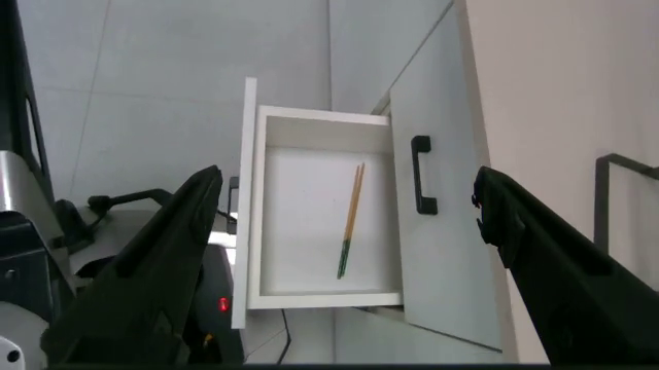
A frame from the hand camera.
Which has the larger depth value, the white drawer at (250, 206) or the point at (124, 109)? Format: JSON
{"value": "point at (124, 109)"}

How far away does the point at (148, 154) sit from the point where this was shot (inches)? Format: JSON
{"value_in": 40.3}

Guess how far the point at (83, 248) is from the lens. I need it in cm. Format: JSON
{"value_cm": 68.8}

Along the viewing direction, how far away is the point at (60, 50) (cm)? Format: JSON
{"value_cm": 109.0}

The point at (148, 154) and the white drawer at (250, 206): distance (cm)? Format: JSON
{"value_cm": 68.3}

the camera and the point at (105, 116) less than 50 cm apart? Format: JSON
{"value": false}

